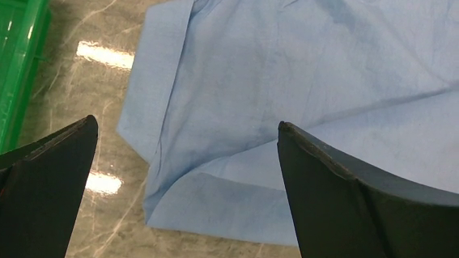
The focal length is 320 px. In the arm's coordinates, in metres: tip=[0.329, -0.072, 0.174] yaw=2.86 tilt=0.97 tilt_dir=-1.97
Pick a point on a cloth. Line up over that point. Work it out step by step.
Cloth: pixel (321, 27)
Spot straight below the gripper: (168, 120)
Offset right in the picture ≈ 0.160 m
Offset up in the picture ≈ 0.098 m
Picture right, in the arm's axes = (cos(yaw), sin(yaw)) = (cos(2.86), sin(2.86)) = (-0.961, 0.278)
Picture up, in the arm's axes = (-sin(yaw), cos(yaw)) = (-0.278, -0.961)
Move = offset right × picture right + offset up × picture up = 0.160 × (-0.961, 0.278) + 0.098 × (-0.278, -0.961) = (-0.181, -0.050) m
Goal = tip + move = (0.329, -0.072) + (-0.181, -0.050) = (0.148, -0.122) m
Distance to move = √((-0.181)² + (-0.050)²) = 0.188 m
Lined up before moving (within 0.02 m)? 0.188 ≥ 0.02, so no
